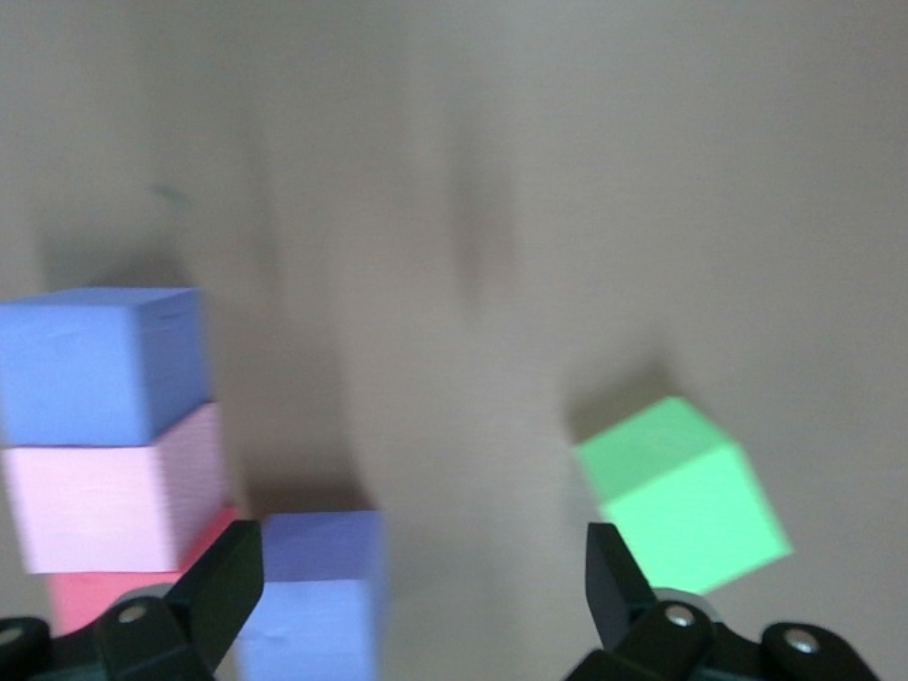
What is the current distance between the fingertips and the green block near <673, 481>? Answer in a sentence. The gap from the gripper tips to the green block near <673, 481> is around 4.6 inches.
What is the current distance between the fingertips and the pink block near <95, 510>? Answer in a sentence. The gap from the gripper tips to the pink block near <95, 510> is around 6.4 inches.
